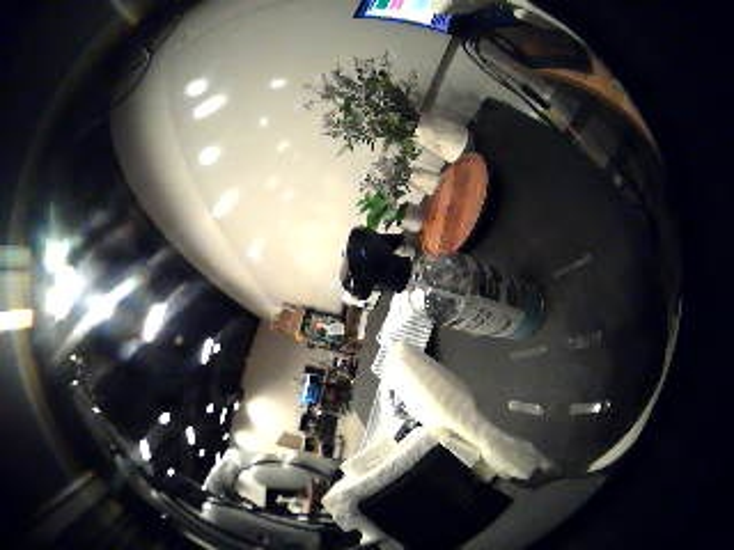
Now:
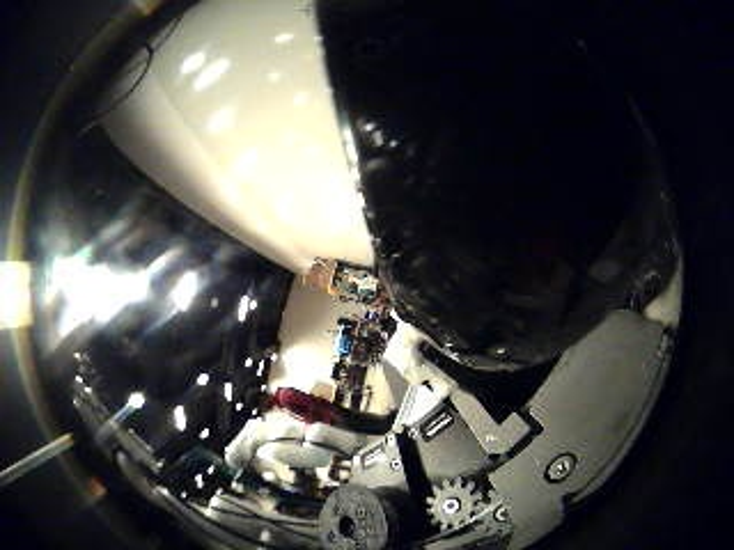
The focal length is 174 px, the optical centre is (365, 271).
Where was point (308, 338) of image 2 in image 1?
[273, 388]
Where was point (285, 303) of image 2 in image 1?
[249, 351]
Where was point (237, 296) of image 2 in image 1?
[201, 337]
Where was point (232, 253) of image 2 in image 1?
[199, 292]
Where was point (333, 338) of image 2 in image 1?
[300, 387]
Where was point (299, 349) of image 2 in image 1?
[263, 400]
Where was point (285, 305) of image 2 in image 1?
[249, 353]
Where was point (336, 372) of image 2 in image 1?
[303, 423]
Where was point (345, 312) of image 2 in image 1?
[312, 360]
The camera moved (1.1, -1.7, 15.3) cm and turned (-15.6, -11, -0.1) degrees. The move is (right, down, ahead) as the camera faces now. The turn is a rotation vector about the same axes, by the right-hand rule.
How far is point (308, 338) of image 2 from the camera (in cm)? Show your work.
Match in image 1: (273, 388)
Lens distortion: too large to triangulate
Estimated depth ≈ 554.1 cm
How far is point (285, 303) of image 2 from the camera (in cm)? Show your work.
Match in image 1: (249, 351)
Lens distortion: too large to triangulate
Estimated depth ≈ 608.2 cm
